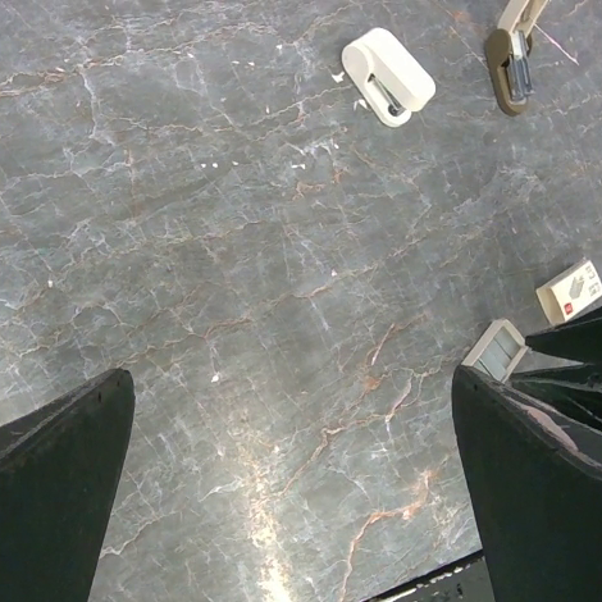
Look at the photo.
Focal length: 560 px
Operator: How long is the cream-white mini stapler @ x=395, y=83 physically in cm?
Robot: 6.1 centimetres
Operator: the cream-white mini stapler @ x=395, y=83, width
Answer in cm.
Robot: 4.3 centimetres
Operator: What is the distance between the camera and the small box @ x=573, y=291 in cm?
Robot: 43.6 centimetres
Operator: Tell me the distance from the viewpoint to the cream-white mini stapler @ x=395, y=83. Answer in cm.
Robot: 37.3 centimetres
